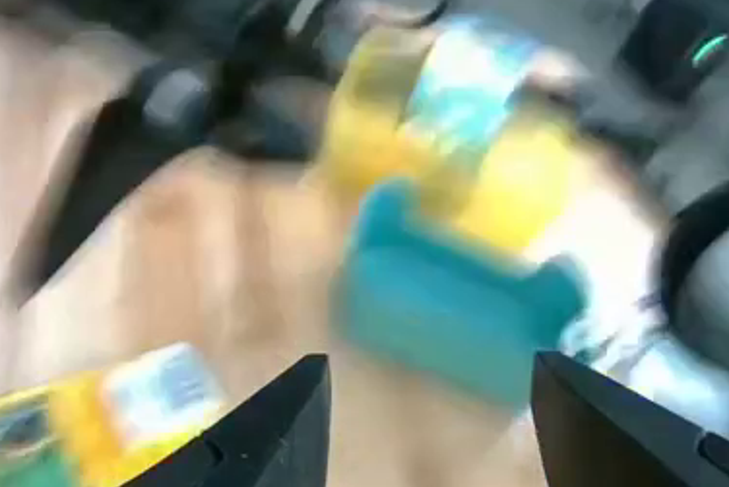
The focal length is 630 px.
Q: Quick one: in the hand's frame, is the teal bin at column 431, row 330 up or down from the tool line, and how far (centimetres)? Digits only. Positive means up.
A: -8.9
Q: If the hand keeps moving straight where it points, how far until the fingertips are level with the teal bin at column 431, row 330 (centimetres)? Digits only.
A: 21.2
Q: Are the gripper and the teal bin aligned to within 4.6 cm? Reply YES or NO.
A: NO
